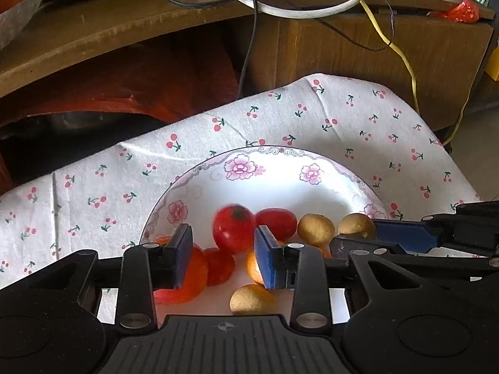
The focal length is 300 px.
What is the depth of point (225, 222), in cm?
20.7
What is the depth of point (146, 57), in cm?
33.1
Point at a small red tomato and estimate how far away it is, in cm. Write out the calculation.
Position in the image: (233, 222)
Edge pixels: (233, 204), (233, 254)
Apparent span = 254 - 204 = 50 px
True span ~ 3.5 cm
Distance from the camera = focal length * true span / apparent span = 300 * 3.5 / 50 = 21.0 cm
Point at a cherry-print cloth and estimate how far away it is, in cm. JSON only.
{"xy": [97, 202], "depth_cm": 26.1}
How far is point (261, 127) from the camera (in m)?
0.29
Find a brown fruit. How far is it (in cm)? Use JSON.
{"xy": [251, 300], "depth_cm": 17.2}
